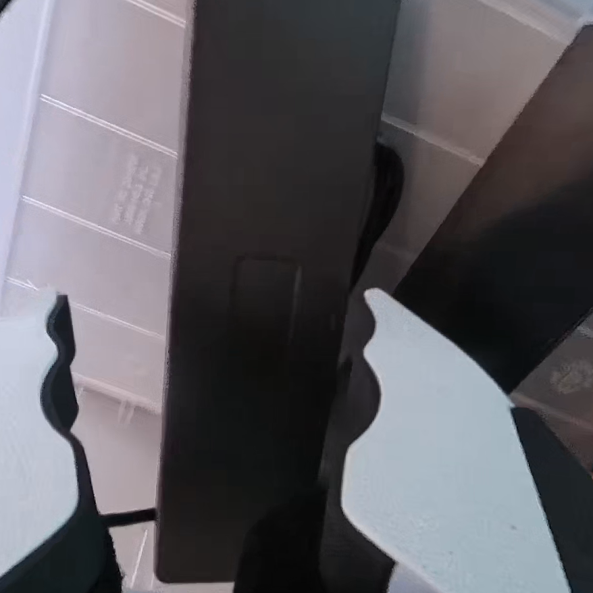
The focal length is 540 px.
Q: Which is nearer to the camera, would you say: the point at (439,444) or the point at (421,29)?
A) the point at (421,29) B) the point at (439,444)
A: B
Q: 5 cm — is the point at (519,527) closer than that to the camera?
A) Yes B) No
A: B
Q: Which is nearest the camera out of the point at (396,229) and the point at (233,197)?
A) the point at (233,197) B) the point at (396,229)
A: A
Q: How much further from the camera does the point at (127,34) appear to be than the point at (451,573)?
A) 14.4 cm B) 8.2 cm
A: B
Q: how far is it the point at (451,573) to the point at (421,29)
A) 13.5 cm B) 22.7 cm C) 8.0 cm
A: A
